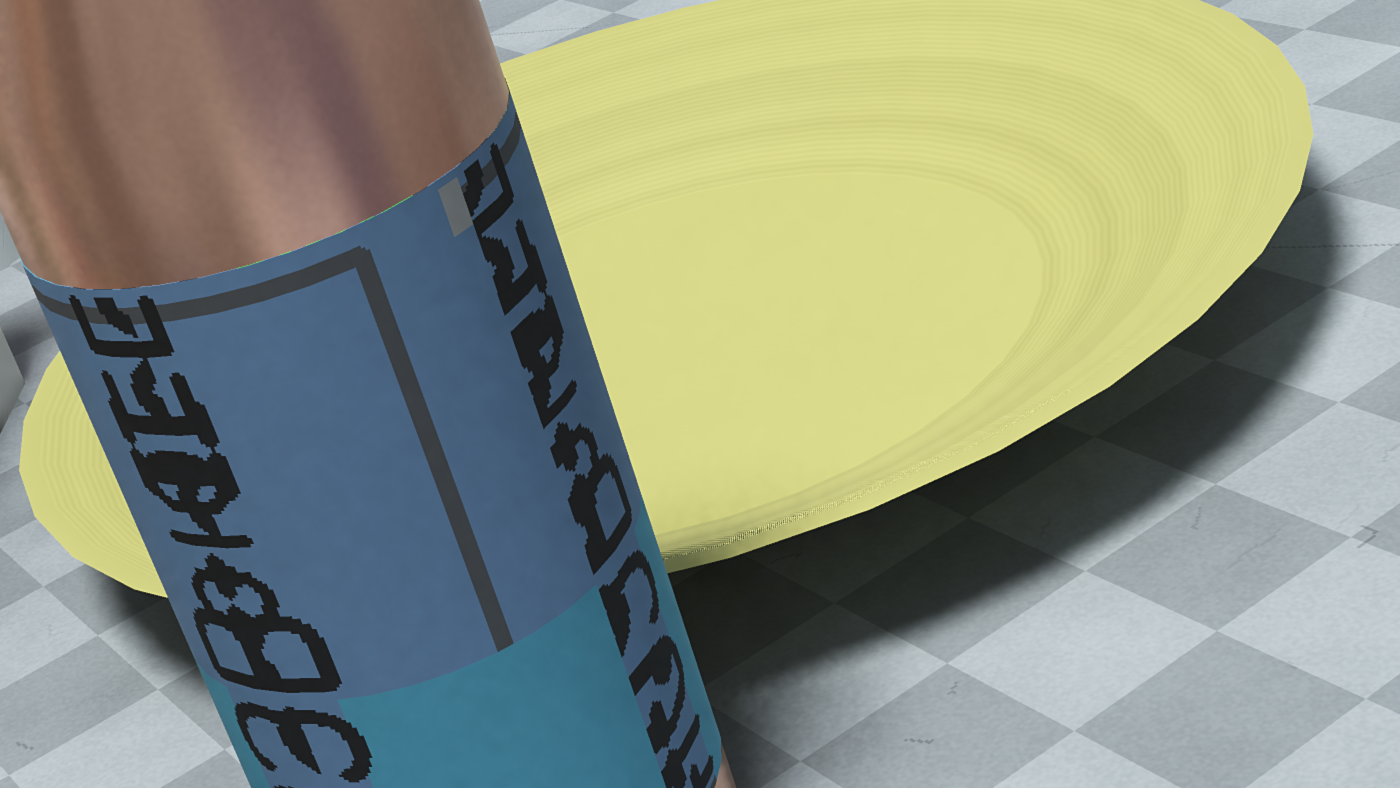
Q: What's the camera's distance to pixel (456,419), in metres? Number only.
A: 0.236
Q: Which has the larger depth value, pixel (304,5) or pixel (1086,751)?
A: pixel (1086,751)
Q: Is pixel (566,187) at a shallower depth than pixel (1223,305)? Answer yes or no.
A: no
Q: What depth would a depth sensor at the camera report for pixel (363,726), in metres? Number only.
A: 0.247
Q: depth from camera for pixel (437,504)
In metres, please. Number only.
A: 0.237
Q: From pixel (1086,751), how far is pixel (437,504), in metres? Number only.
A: 0.089
